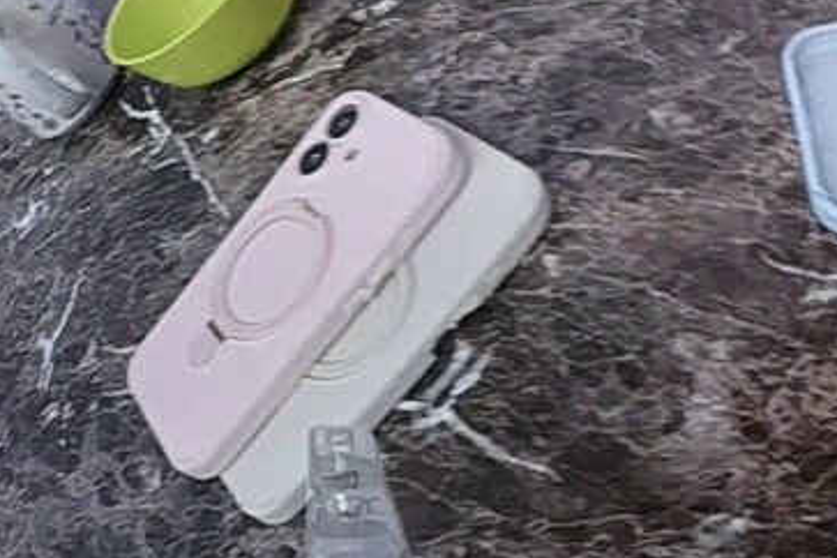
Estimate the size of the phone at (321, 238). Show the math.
True size ≈ 14.9 cm
Opposite edges: (160, 443), (416, 119)
Size in the image = √((416 - 160)² + (443 - 119)²) = 413 px
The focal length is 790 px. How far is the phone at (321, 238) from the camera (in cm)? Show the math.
Distance from the camera = focal length · true size / size in the image = 790 · 14.9 / 413 = 28.5 cm
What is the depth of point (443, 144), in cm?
26.0
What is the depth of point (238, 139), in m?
0.372
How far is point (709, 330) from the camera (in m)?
0.212
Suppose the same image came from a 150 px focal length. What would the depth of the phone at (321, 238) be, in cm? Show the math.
Distance from the camera = focal length · true size / size in the image = 150 · 14.9 / 413 = 5.4 cm
